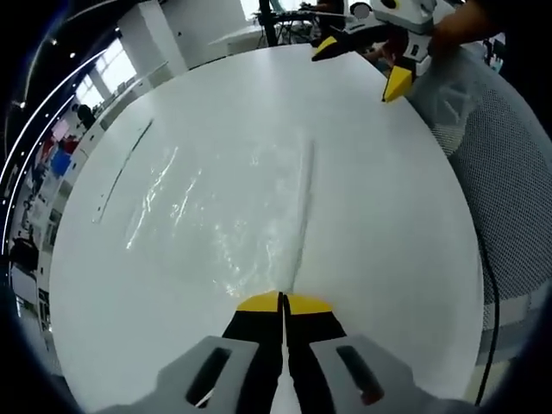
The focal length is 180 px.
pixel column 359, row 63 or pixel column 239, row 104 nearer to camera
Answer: pixel column 239, row 104
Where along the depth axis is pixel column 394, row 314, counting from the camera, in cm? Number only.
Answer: 11.0
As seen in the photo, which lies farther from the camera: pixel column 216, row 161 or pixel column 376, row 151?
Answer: pixel column 216, row 161
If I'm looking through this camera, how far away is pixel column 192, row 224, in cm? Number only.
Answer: 18.3
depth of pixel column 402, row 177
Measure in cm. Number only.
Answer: 16.5
